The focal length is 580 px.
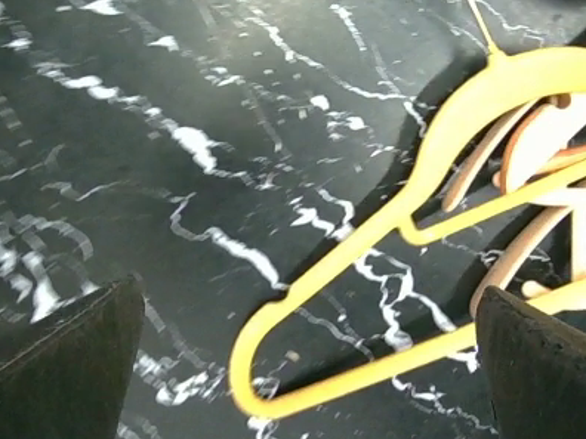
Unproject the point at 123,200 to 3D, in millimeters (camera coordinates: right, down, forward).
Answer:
(-90, -10, 313)

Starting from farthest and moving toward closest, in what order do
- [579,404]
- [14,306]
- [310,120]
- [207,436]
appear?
1. [207,436]
2. [14,306]
3. [310,120]
4. [579,404]

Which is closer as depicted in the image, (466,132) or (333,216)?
(466,132)

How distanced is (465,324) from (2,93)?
283 mm

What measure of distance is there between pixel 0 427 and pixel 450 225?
24.8cm

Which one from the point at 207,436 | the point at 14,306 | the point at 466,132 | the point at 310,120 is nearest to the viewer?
the point at 466,132

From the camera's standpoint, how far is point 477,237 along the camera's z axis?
327mm

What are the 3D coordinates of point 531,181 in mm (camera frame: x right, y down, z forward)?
(122, -20, 291)

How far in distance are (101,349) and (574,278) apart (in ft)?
0.903

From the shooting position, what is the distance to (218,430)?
354 mm

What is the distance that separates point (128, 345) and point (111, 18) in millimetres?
202

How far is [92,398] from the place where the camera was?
4.72 inches

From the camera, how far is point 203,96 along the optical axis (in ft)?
0.986

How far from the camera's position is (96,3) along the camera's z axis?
0.940 feet

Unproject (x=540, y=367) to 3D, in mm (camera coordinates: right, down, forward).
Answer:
(45, 27, 104)

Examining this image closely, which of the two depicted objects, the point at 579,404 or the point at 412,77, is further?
the point at 412,77

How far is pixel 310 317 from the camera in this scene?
1.103ft

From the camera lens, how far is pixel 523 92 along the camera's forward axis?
0.275 metres

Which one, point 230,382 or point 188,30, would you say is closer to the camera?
point 188,30

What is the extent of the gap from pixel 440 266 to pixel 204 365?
0.149 metres

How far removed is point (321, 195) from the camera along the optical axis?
317mm

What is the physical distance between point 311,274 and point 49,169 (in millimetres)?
149

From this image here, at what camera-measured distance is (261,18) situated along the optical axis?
0.956 ft
